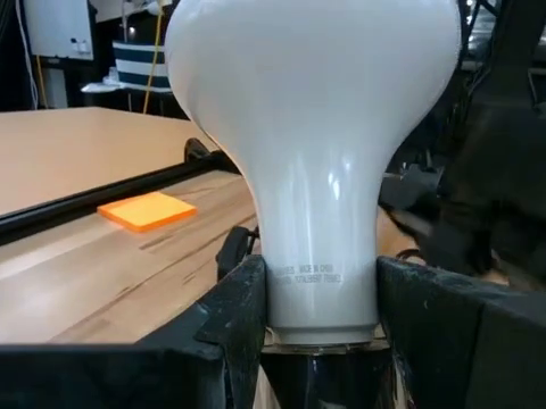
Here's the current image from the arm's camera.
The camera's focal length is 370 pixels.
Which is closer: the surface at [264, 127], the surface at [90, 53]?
surface at [264, 127]

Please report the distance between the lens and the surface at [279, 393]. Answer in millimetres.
101

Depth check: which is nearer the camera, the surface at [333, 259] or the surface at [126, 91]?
surface at [333, 259]

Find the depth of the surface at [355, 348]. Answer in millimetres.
94

